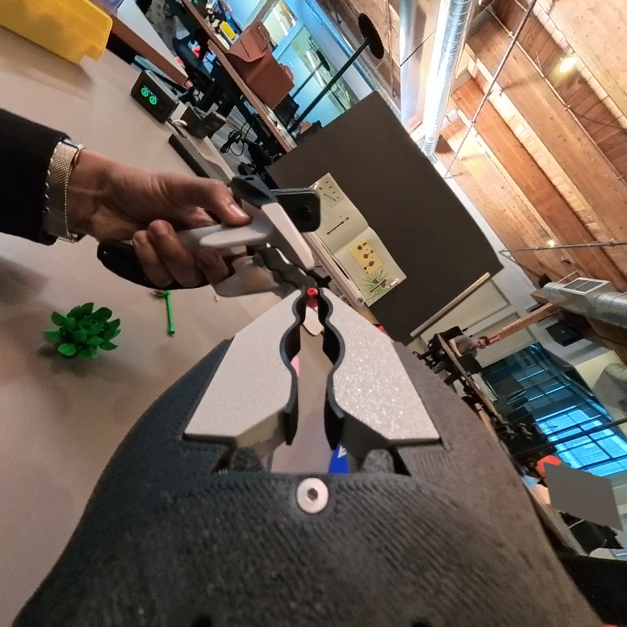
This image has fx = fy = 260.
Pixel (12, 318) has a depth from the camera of 203mm.
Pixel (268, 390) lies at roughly 76mm from the camera.
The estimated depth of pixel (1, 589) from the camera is 137mm.
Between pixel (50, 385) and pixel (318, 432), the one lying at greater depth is pixel (318, 432).
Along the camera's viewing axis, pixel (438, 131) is 4950mm out.
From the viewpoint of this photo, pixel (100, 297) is 267mm away.
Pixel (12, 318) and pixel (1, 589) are 170mm apart.
